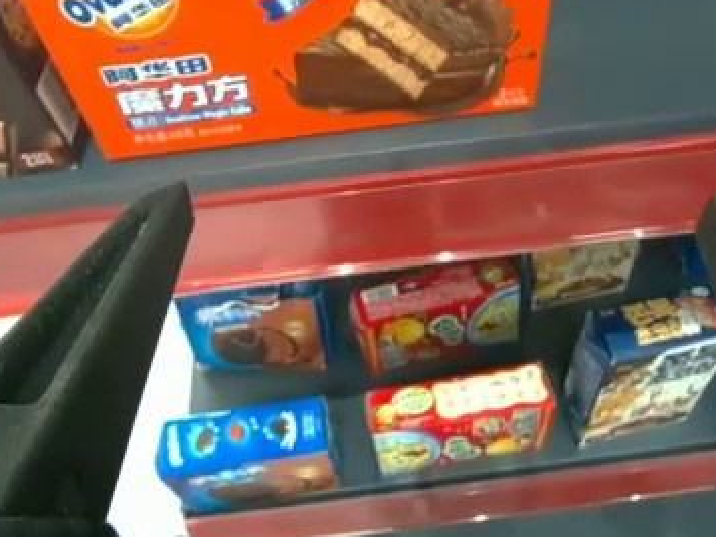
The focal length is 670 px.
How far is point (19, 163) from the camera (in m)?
0.25
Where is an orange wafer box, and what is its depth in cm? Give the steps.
Pixel: (260, 9)
Edge pixels: (33, 19), (548, 19)
Size in the image = 548 - 33 = 515 px
Physical size ≈ 16.7 cm
Depth = focal length · physical size / size in the image = 670 · 16.7 / 515 = 21.7 cm
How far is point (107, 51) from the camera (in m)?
0.22
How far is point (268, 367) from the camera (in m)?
0.62
